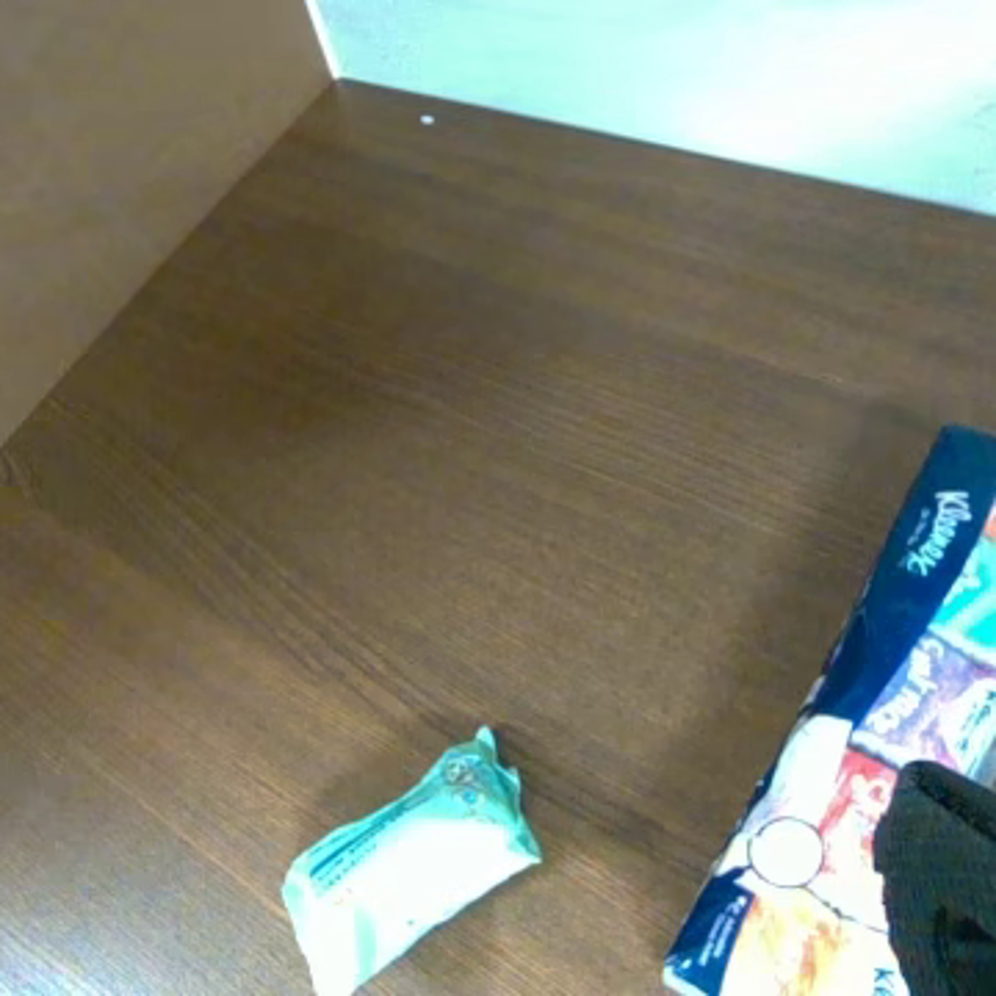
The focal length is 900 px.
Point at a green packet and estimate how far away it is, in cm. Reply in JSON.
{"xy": [402, 867], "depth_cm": 37.2}
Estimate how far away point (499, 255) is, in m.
0.596
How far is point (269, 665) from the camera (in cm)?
48.1
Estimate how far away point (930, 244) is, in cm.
51.9
